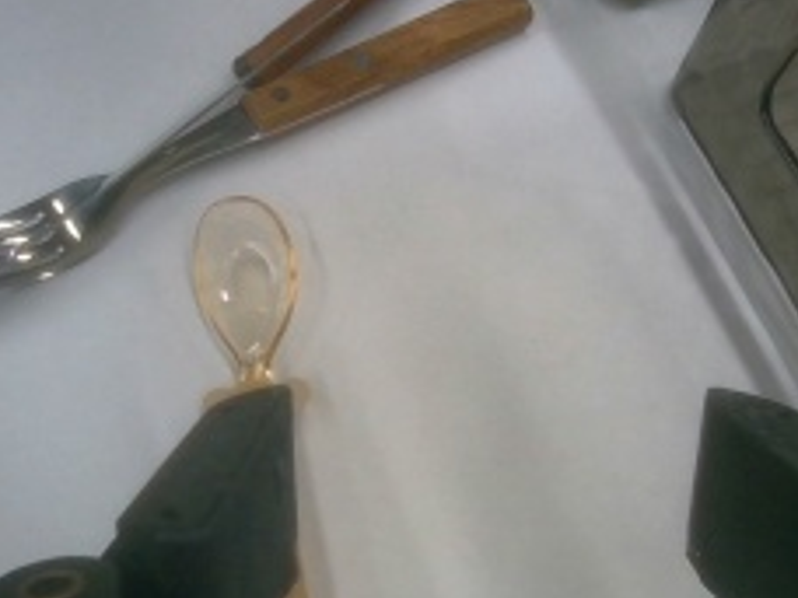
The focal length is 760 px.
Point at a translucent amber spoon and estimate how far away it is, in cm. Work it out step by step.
Location: (243, 243)
Opposite edges: (197, 293), (295, 293)
Span in pixels = 295 - 197 = 98 px
Actual span ≈ 2.7 cm
Depth = focal length × actual span / span in pixels = 760 × 2.7 / 98 = 20.9 cm
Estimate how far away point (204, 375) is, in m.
0.20
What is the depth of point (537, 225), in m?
0.23
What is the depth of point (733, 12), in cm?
20.4
